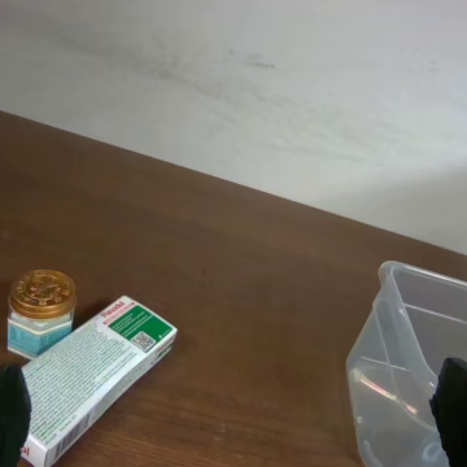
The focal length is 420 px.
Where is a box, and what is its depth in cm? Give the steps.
Position in the image: (81, 375)
Endpoints: (54, 346), (110, 404)
Apparent size = sqrt((110 - 54)^2 + (404 - 346)^2) = 81 px
Real size ≈ 5.0 cm
Depth = focal length * real size / apparent size = 420 * 5.0 / 81 = 25.9 cm
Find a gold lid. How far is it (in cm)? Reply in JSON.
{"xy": [43, 291], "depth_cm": 26.7}
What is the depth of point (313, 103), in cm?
57.7
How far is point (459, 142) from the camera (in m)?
0.579
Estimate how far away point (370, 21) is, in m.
0.524
